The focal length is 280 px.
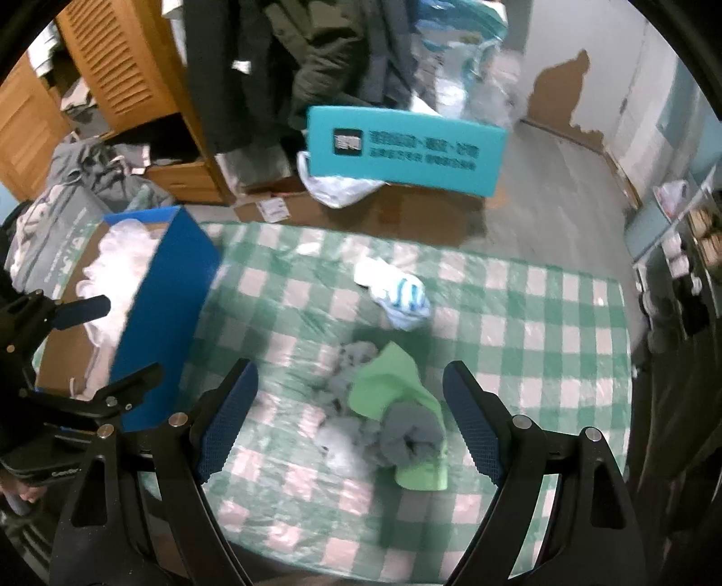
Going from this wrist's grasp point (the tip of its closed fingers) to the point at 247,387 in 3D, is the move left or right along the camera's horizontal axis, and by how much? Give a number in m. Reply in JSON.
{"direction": "left", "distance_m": 0.041}

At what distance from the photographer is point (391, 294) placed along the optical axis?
278mm

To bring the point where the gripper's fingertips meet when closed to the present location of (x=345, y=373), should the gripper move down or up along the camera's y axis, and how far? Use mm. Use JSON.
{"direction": "down", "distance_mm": 41}

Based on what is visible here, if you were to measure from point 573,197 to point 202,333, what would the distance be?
1.32 m

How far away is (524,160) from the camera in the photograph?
944mm

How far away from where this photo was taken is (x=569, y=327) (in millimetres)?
277

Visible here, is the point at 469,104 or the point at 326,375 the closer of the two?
the point at 326,375

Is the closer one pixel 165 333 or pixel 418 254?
pixel 165 333

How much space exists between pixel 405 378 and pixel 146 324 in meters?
0.27

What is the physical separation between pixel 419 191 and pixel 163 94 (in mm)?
719

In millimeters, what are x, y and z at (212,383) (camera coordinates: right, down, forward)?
(-157, 105, 279)

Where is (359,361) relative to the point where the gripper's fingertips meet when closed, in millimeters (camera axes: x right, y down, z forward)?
(9, 33, 142)

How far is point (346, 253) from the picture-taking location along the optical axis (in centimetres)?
33.8

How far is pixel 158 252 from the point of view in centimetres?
23.9

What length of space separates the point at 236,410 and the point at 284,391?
210mm

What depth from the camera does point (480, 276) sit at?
312mm

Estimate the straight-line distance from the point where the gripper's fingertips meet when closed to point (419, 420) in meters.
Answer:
0.14

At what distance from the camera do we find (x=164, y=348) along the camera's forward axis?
25.7 centimetres

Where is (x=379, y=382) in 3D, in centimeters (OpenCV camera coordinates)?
(2.8, 8.5, 24.9)

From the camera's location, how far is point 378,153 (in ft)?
1.42

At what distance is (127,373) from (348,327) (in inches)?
9.73

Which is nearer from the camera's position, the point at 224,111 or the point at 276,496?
the point at 276,496

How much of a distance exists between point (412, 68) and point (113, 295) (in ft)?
1.67

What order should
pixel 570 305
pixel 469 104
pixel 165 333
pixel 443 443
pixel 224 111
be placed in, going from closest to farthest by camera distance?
pixel 443 443 < pixel 165 333 < pixel 570 305 < pixel 469 104 < pixel 224 111

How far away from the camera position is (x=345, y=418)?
0.24 m

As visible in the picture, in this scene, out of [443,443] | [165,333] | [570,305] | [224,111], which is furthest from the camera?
[224,111]

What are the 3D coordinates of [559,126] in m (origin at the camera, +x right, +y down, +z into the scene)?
(1.164, -0.917, 1.007)
